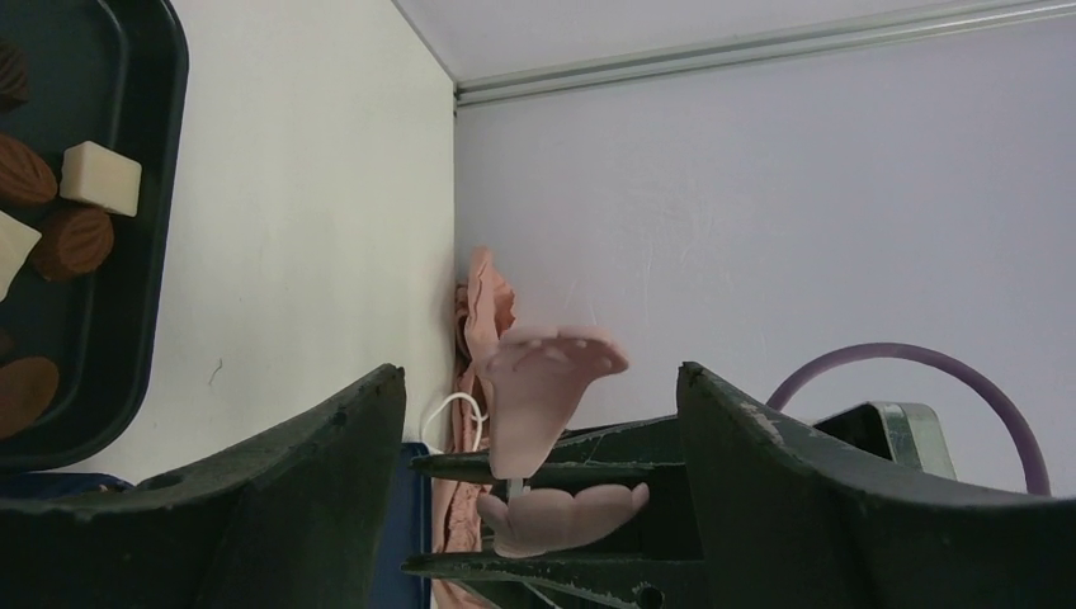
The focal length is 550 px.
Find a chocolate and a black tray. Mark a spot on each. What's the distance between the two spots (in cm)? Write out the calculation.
Chocolate: pixel (72, 250), depth ≈ 23.8 cm
Black tray: pixel (102, 47), depth ≈ 27.1 cm
Offset across the image ≈ 10.6 cm
Depth offset = 27.1 − 23.8 = 3.3 cm
Straight-line distance = √(offset across the image² + depth offset²) = √(10.6² + 3.3²) = 11.1 cm
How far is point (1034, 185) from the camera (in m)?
0.648
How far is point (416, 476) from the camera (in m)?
0.554
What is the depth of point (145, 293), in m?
0.261
